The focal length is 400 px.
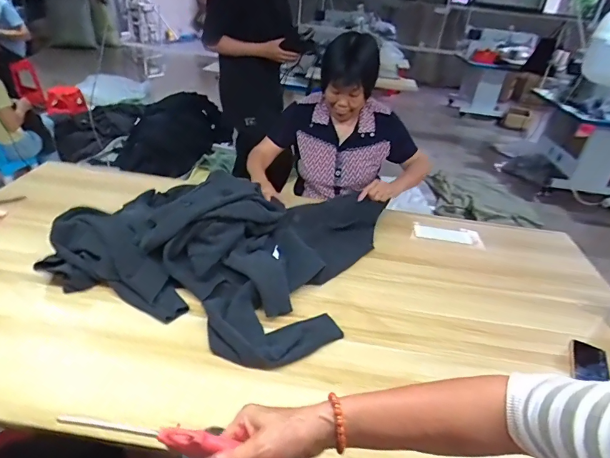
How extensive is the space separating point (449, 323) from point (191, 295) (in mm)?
664

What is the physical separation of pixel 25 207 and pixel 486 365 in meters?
1.409

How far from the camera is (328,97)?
134.8cm

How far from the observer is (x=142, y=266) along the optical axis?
98.6 cm

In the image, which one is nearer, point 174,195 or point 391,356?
point 391,356

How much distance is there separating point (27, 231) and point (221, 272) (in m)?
0.630

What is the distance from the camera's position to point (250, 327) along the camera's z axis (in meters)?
0.906

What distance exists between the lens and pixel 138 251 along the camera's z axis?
3.264ft

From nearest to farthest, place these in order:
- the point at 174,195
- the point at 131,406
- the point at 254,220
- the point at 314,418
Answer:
the point at 314,418 → the point at 131,406 → the point at 254,220 → the point at 174,195

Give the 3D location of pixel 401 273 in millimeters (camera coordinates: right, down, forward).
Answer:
(286, 132, 1184)

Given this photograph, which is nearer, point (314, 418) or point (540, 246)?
point (314, 418)

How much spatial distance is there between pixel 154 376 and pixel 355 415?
54.4cm

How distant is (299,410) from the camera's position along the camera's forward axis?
0.412 meters

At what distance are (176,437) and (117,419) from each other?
17.04 inches

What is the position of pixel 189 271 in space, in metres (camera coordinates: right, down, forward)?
(-0.292, 0.108, 1.008)

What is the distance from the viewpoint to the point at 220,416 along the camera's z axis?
749 millimetres

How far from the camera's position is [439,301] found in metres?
1.095

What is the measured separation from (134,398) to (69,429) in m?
0.112

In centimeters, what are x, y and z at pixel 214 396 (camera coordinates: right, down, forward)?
(-17.8, 32.8, 78.1)

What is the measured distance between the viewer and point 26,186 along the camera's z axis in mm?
1357

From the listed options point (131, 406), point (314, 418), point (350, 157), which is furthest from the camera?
point (350, 157)

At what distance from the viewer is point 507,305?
43.25 inches

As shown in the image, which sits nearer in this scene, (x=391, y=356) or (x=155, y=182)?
(x=391, y=356)
